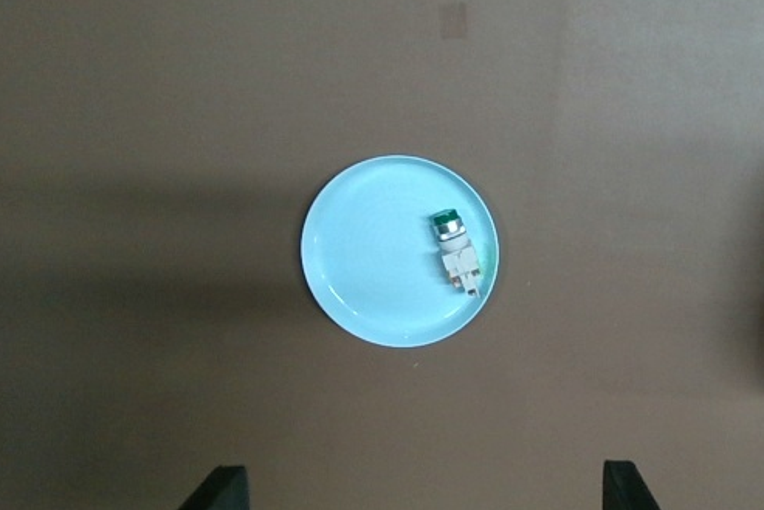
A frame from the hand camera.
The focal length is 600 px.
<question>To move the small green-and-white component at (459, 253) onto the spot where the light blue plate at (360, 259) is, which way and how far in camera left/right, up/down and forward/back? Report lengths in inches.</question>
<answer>3.8 in left, 0.2 in down and 1.2 in forward</answer>
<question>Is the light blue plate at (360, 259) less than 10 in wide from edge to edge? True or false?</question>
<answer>True</answer>
